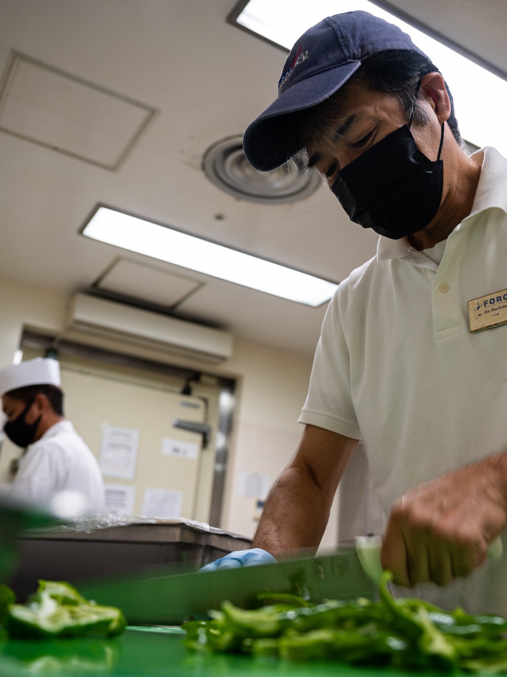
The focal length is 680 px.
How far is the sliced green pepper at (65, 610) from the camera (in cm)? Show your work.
Endpoints: (4, 618), (123, 614)
Physical span ≈ 13.7 cm
Span in the image = √((123 - 4)² + (618 - 614)²) = 119 px
Distance from the camera = focal length · physical span / span in the image = 680 · 13.7 / 119 = 78.3 cm
